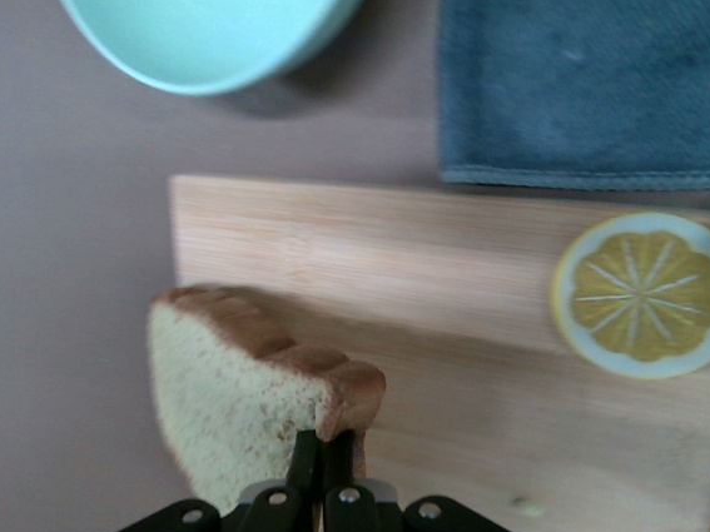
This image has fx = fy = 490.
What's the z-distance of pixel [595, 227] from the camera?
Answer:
16.3 centimeters
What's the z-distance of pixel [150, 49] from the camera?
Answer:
18.9 centimeters
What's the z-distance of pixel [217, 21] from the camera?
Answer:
20.2 centimeters
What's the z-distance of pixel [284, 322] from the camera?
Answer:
22.7 centimeters
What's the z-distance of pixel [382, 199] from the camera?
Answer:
19.4 centimeters
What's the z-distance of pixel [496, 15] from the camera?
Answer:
16.9 centimeters
